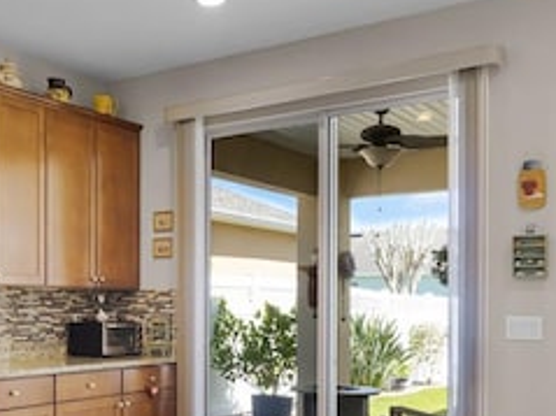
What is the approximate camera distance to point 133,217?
4.98 metres

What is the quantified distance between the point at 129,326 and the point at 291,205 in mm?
1196

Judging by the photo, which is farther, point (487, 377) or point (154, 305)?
point (154, 305)

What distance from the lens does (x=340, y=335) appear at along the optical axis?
4.44 meters

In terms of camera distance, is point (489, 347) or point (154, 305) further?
point (154, 305)

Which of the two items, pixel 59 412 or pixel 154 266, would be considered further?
pixel 154 266

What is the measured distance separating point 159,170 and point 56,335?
1.21 meters

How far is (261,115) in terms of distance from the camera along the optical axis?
15.4ft

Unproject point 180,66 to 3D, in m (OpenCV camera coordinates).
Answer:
(-0.61, -0.84, 4.93)

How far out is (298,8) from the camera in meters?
4.09

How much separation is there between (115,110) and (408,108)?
1830 mm

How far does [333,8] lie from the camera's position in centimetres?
411

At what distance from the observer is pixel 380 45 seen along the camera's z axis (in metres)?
4.36

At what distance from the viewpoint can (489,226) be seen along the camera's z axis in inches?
157

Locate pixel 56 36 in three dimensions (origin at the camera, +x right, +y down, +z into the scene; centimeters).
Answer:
(-119, -92, 429)

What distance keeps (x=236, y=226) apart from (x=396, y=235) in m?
1.01

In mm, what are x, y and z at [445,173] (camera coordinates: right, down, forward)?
(797, -154, 4262)

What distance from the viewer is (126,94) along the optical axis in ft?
16.9

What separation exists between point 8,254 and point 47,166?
0.57 metres

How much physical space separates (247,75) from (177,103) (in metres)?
0.49

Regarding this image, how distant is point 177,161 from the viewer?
4.90 metres
